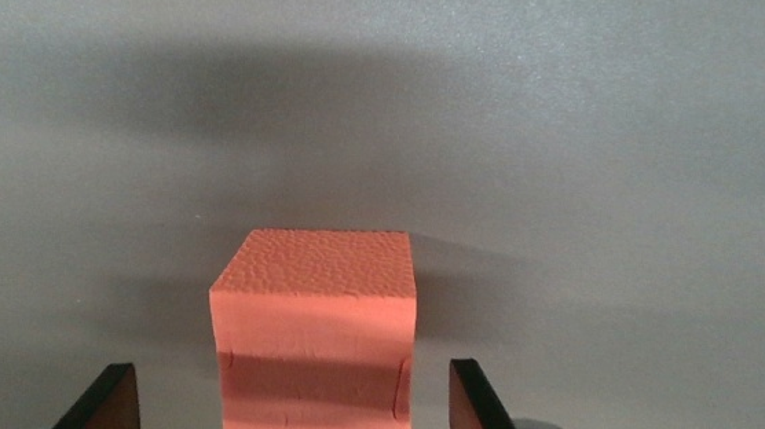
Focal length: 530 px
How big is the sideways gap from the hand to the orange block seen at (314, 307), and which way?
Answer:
right by 0.006 meters
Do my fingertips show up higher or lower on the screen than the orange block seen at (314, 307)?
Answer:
lower
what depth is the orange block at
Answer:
0.145 meters
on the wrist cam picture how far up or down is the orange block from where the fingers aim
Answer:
up by 0.029 meters
